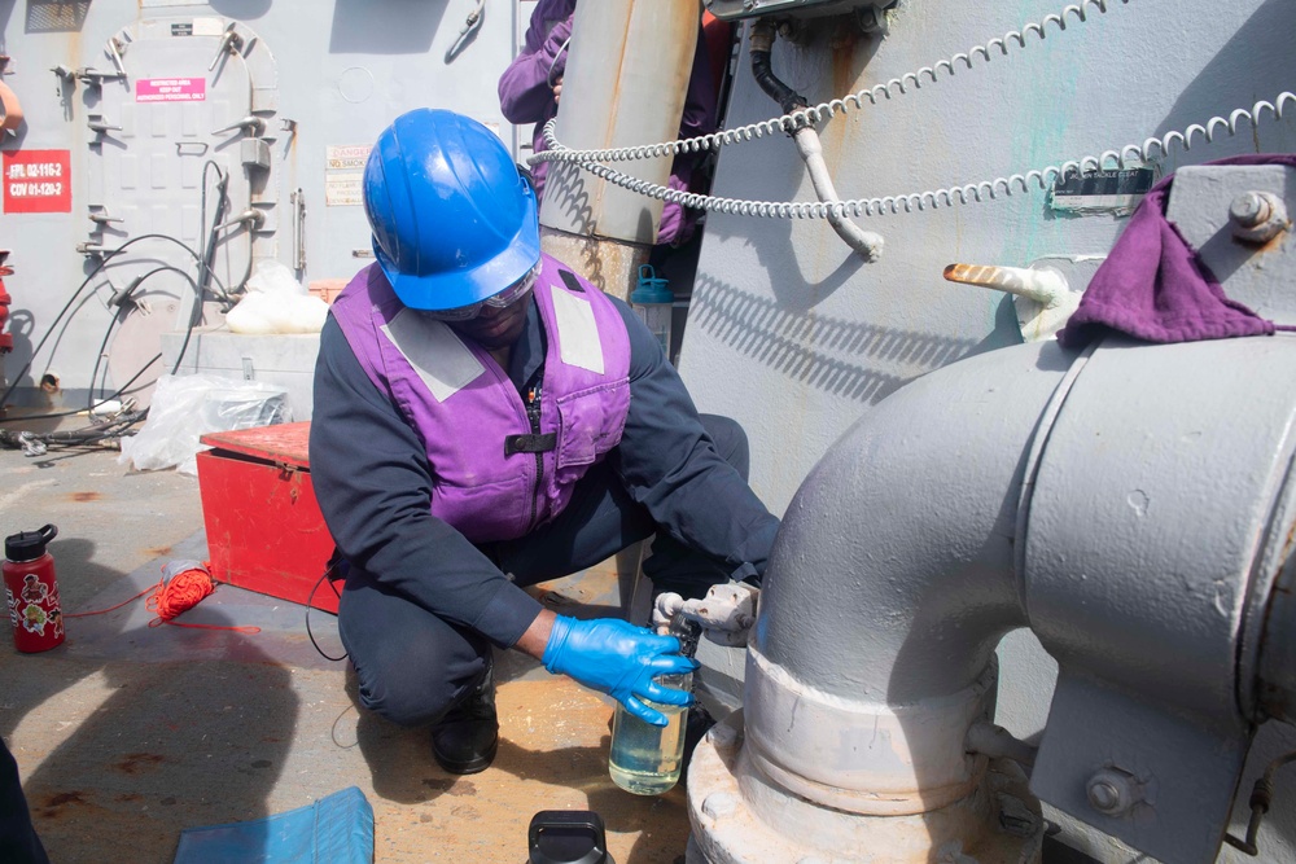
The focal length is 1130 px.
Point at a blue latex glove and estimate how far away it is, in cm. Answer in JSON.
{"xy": [618, 662], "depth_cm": 148.0}
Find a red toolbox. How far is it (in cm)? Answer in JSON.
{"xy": [265, 513], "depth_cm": 225.1}
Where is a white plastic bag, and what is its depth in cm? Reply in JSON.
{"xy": [198, 419], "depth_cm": 330.1}
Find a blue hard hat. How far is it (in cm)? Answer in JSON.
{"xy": [447, 210], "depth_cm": 151.9}
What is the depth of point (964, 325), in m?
1.60
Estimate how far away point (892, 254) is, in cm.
169.9
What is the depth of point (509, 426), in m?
1.66
